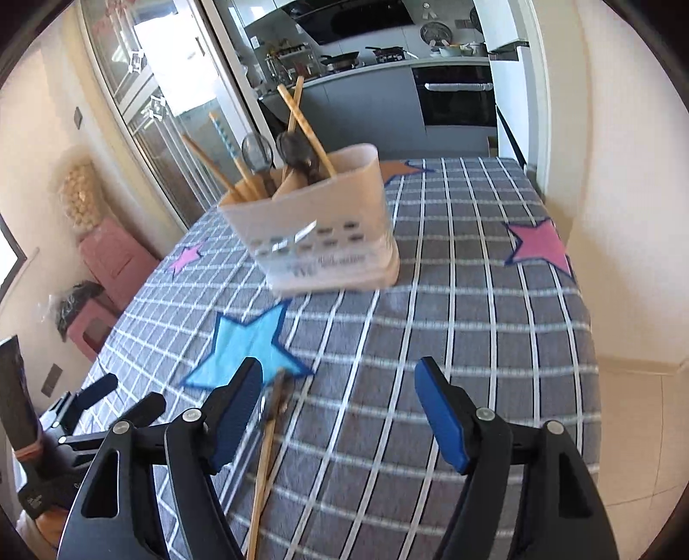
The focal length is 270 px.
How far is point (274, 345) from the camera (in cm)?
26.6
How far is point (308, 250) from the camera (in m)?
0.249
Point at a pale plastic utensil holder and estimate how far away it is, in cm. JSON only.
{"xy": [324, 236], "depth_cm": 23.3}
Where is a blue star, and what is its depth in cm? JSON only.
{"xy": [254, 339], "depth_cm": 28.0}
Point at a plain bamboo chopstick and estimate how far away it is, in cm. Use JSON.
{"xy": [295, 110], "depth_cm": 22.8}
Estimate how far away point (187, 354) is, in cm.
29.6
